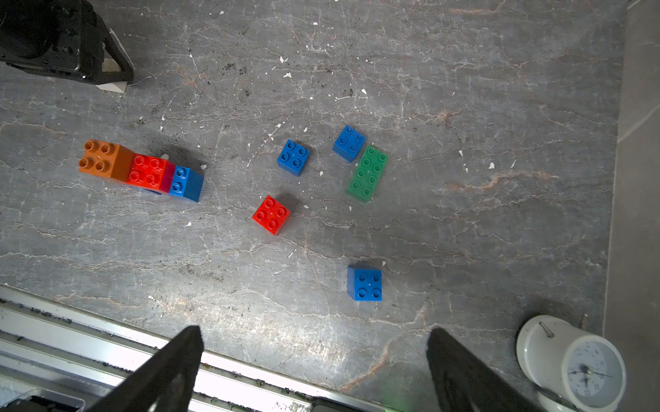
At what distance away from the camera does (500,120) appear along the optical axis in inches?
13.46

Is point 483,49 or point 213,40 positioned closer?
point 213,40

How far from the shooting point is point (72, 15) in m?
0.21

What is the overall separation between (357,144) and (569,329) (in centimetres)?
32.0

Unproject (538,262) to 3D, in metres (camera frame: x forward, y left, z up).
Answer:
(0.316, -0.302, -0.072)

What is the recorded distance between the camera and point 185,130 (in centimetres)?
31.1

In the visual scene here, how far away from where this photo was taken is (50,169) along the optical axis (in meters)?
0.29

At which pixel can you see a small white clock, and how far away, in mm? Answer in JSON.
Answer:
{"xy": [572, 364], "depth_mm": 251}

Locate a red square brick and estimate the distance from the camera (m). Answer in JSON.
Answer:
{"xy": [271, 215], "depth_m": 0.264}

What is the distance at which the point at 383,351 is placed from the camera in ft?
0.94

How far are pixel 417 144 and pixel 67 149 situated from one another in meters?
0.47

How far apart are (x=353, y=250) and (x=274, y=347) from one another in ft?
0.48

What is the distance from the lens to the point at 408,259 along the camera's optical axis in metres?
0.30

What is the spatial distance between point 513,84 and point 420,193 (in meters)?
0.22

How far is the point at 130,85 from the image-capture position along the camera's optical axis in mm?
315

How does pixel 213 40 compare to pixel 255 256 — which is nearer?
pixel 255 256

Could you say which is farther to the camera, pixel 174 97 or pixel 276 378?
pixel 174 97

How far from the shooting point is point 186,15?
13.18 inches

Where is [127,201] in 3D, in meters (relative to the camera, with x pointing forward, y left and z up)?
(0.294, 0.241, 0.005)
